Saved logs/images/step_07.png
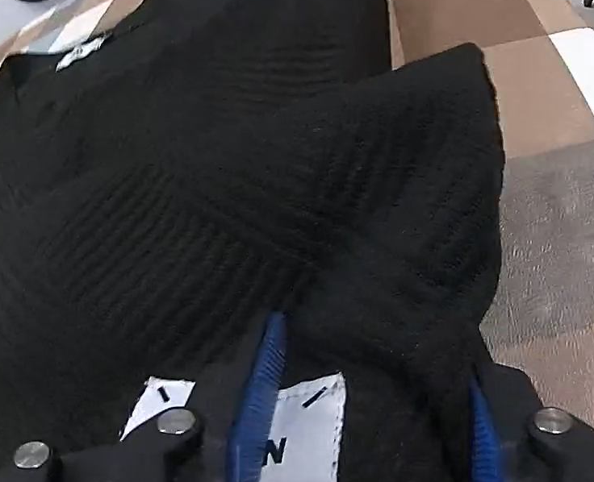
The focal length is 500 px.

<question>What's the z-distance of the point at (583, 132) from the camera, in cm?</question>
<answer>15.9 cm from the camera.</answer>
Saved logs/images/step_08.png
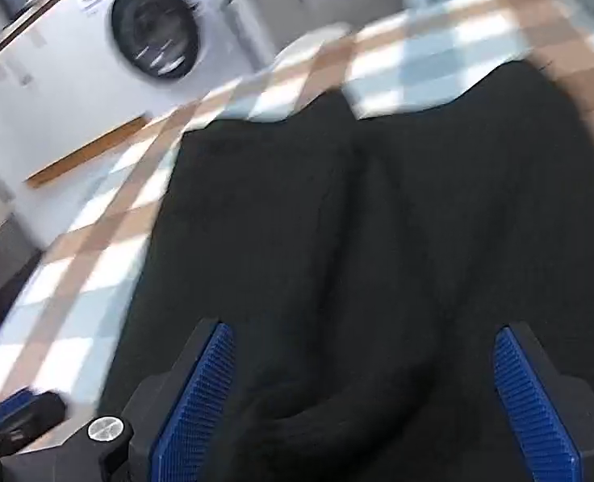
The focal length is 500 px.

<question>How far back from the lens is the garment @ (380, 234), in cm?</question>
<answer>About 29.8 cm from the camera.</answer>
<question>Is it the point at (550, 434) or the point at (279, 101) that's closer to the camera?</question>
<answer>Pretty sure it's the point at (550, 434).</answer>
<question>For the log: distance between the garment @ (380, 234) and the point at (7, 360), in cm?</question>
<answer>That's roughly 42.6 cm.</answer>
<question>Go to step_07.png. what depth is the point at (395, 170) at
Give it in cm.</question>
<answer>Around 14.1 cm.</answer>
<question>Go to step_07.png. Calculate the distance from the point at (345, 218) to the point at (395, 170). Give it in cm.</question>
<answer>Around 2.1 cm, point to point.</answer>
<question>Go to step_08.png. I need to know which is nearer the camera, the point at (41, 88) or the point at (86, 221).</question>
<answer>The closer one is the point at (86, 221).</answer>
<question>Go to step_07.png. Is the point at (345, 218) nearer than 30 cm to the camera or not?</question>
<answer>Yes.</answer>
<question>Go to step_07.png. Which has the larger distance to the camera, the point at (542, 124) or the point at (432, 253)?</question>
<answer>The point at (542, 124) sits farther back.</answer>
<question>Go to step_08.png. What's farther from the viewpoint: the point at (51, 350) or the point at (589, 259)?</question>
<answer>The point at (51, 350) is the farther one.</answer>
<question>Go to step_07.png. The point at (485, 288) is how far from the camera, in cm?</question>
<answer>Maybe 12.3 cm.</answer>
